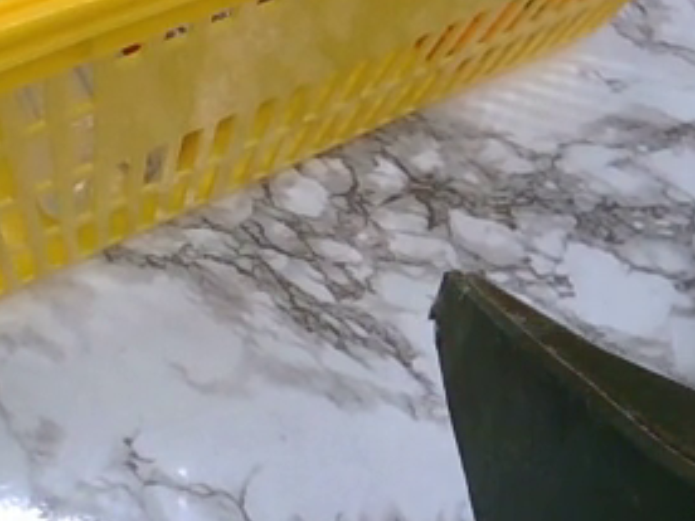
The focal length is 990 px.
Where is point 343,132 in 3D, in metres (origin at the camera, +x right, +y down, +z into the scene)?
(-0.003, -0.062, 0.476)

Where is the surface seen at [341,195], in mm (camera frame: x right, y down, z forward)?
(-4, -33, 488)

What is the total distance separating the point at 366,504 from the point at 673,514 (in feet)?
1.17

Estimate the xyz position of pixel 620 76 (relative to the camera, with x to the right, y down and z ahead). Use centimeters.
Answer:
(14.7, -10.2, 55.9)

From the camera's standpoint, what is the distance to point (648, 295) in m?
0.51

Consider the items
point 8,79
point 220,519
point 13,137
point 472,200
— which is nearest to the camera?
point 8,79

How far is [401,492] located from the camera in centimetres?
43.8

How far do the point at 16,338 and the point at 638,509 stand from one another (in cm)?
37.2

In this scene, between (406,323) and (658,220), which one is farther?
(658,220)

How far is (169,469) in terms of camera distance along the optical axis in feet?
1.37

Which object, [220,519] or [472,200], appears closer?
[220,519]

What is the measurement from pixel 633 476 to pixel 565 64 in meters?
0.49

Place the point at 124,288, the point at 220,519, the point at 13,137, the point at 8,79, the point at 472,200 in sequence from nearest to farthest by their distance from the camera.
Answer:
the point at 8,79
the point at 13,137
the point at 220,519
the point at 124,288
the point at 472,200

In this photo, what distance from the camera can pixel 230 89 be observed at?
0.34 metres

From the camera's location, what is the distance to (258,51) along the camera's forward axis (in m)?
0.32

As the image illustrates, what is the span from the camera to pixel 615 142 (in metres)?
0.54

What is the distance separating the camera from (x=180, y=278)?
451 mm

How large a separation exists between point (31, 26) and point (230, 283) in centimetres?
25.4

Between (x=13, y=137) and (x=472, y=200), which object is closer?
(x=13, y=137)

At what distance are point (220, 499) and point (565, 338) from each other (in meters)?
0.32

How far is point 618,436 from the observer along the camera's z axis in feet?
0.31

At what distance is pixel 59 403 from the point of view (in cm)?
41.5

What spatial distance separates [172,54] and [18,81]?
0.07m
